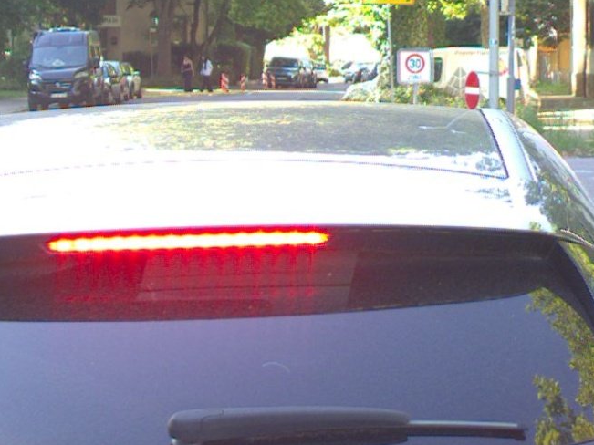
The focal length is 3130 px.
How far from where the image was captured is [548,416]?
388 cm

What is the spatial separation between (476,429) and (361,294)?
0.25 metres

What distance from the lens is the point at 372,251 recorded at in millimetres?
4100

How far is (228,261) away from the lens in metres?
4.02

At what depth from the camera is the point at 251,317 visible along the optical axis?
4.13 m

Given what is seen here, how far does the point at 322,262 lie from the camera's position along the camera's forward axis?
4122 millimetres

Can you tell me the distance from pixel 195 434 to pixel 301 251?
350mm

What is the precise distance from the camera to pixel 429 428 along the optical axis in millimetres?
3866

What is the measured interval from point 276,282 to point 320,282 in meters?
0.07

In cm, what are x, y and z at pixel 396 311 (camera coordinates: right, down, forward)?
(13, 12, 411)

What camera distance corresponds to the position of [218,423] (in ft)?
12.3

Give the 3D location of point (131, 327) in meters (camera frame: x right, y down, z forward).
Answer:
(-0.22, 0.14, 4.12)

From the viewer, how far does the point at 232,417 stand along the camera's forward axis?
383cm

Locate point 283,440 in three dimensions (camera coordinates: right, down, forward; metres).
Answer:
(-0.02, 0.27, 3.89)

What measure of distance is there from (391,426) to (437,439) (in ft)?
0.21

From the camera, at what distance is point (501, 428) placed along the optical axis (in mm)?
3890
